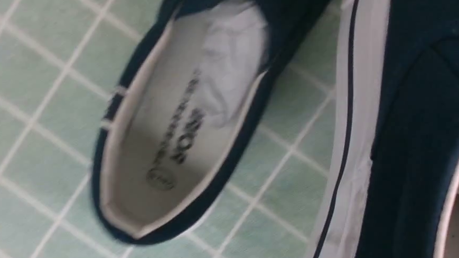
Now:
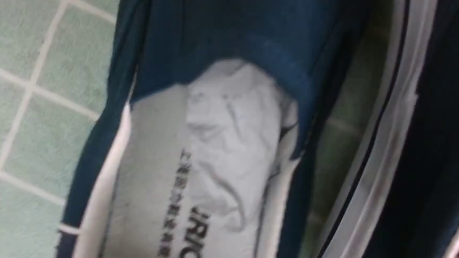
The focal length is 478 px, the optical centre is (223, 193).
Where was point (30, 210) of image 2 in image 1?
[85, 99]
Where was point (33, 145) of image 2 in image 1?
[96, 54]
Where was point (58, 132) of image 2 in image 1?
[116, 47]
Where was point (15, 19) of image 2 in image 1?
out of view
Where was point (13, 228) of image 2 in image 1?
[70, 109]
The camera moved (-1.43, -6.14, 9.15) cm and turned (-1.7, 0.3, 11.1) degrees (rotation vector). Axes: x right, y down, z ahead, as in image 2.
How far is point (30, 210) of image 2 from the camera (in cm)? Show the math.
In image 1: (85, 99)
Lens distortion: small
With the camera's turn undone = (85, 99) rotated by (1.7, -0.3, -11.1) degrees = (65, 113)
Shift in y = 113 - 210 = -97 px
Pixels from centre = 113 - 193 = -80 px
Depth = (focal length * move down - pixels from centre * move ahead) / shift = (478 * (-6.14) - (-80) * 9.15) / (-97) = (-2934.92 - (-732)) / (-97) = -2202.92 / (-97) = 22.7 cm
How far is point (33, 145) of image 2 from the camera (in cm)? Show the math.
In image 1: (96, 54)
Lens distortion: small
With the camera's turn undone = (96, 54) rotated by (1.7, -0.3, -11.1) degrees = (66, 66)
Shift in y = 66 - 145 = -79 px
Pixels from centre = 66 - 193 = -127 px
Depth = (focal length * move down - pixels from centre * move ahead) / shift = (478 * (-6.14) - (-127) * 9.15) / (-79) = (-2934.92 - (-1162.05)) / (-79) = -1772.87 / (-79) = 22.4 cm
